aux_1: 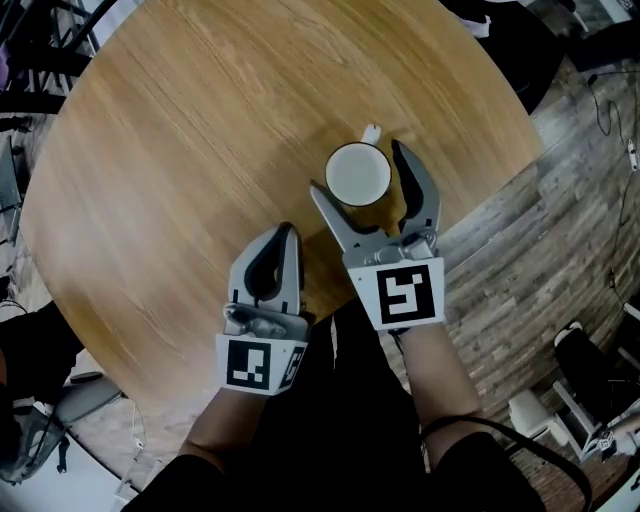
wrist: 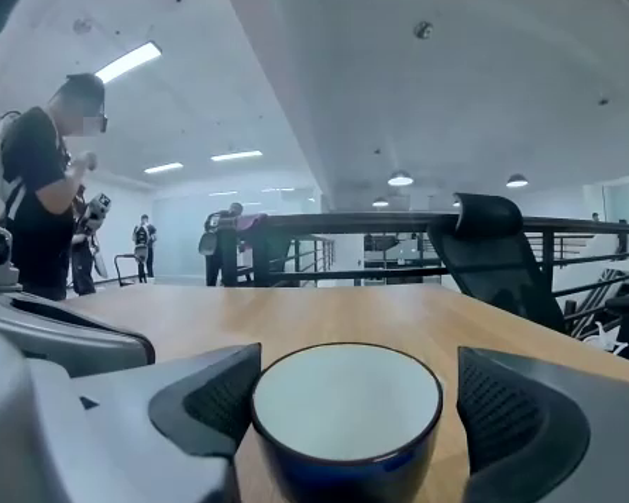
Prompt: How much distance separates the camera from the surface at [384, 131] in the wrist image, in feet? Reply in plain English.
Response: I'd say 12 ft.

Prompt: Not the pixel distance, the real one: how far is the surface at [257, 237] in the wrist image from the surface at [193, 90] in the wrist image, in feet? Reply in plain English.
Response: I'd say 12 ft.

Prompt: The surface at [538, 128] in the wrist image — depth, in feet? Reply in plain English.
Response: Looks like 8 ft.

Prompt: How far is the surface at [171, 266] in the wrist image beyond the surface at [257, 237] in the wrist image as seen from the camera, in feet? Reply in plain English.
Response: 16 ft more distance.

